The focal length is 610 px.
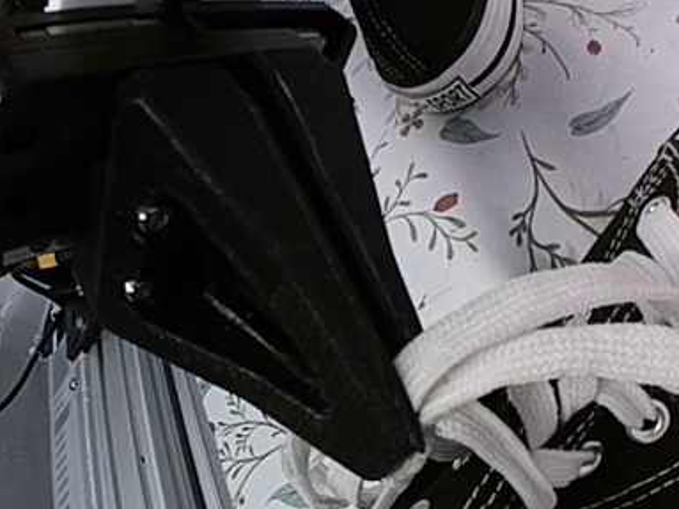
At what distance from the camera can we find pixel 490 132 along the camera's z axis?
0.232 m

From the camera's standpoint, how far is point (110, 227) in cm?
11.3

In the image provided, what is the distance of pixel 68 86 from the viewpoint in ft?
0.301

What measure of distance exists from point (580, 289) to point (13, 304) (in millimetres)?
755

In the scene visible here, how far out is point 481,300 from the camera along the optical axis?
9.3cm

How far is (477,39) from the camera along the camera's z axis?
0.225 meters

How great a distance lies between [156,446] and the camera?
1.009 ft

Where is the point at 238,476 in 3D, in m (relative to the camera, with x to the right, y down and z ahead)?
(-0.043, 0.097, 0.250)

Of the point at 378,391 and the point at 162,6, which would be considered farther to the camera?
the point at 162,6

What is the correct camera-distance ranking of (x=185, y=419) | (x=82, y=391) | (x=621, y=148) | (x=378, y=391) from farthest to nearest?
1. (x=82, y=391)
2. (x=185, y=419)
3. (x=621, y=148)
4. (x=378, y=391)

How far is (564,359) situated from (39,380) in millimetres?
510

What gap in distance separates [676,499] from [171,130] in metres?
0.123

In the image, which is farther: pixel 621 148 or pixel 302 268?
pixel 621 148

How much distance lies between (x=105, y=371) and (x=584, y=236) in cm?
33.5

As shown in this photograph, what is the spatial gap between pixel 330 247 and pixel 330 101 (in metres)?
0.033

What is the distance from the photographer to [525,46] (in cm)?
23.6

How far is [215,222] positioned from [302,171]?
0.021 meters

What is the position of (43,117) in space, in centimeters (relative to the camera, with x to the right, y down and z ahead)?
(-5.0, -2.4, 9.3)

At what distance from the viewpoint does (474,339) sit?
90mm

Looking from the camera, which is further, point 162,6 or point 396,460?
point 162,6

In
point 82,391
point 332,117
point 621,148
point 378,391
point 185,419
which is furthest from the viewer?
point 82,391

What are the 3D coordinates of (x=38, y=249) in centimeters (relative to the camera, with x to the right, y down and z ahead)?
(-6.7, -0.2, 12.3)

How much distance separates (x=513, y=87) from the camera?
232 mm
